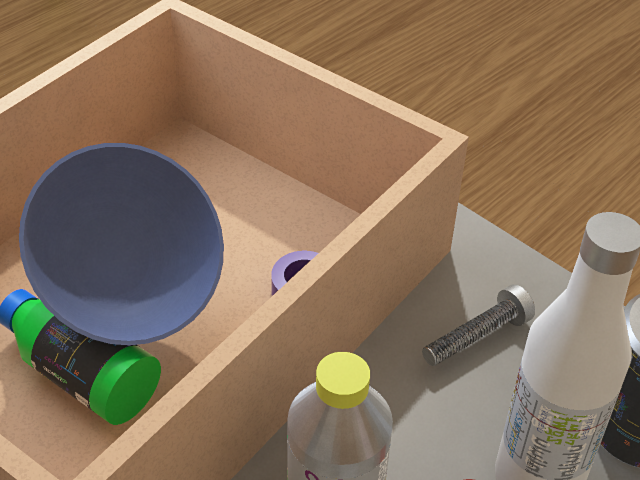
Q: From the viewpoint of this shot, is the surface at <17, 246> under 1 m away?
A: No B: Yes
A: B
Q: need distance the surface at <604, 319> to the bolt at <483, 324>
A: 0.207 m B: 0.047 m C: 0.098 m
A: A
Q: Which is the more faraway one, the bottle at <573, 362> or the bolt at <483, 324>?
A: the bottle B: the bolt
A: B
